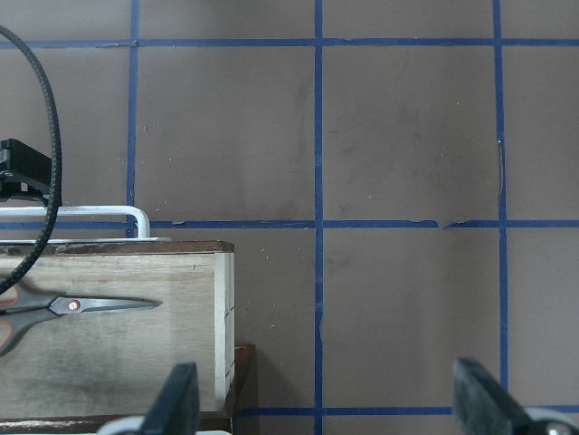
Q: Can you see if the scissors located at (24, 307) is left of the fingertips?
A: yes
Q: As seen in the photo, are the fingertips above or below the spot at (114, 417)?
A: above
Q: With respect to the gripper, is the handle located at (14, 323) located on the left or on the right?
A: left
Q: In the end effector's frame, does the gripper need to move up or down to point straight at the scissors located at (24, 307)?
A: down
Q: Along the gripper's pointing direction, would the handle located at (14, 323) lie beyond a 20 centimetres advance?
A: no
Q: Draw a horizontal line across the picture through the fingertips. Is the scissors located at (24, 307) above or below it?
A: above
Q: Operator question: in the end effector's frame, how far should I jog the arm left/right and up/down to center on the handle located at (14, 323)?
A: left by 23.4 centimetres, then down by 4.4 centimetres
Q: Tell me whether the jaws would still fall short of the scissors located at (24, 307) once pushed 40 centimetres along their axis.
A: no
